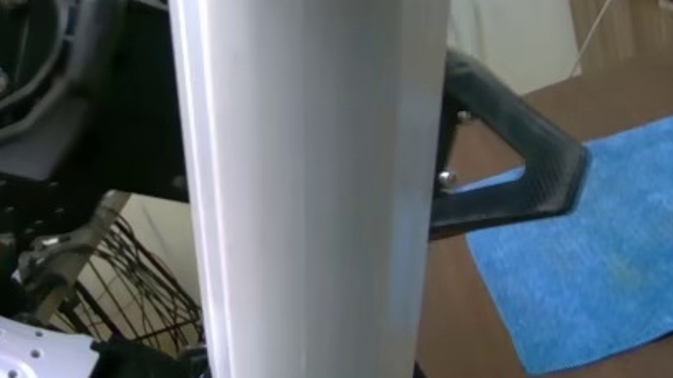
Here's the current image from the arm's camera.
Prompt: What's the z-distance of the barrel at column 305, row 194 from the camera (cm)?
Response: about 5.1 centimetres

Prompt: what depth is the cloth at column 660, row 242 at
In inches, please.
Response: about 19.5 inches

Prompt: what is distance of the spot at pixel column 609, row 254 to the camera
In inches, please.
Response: about 19.9 inches

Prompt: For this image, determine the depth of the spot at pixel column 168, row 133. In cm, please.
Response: about 16.5 centimetres

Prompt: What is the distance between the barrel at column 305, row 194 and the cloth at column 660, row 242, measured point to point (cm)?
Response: about 53.2 centimetres

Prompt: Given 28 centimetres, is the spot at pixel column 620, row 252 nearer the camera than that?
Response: no

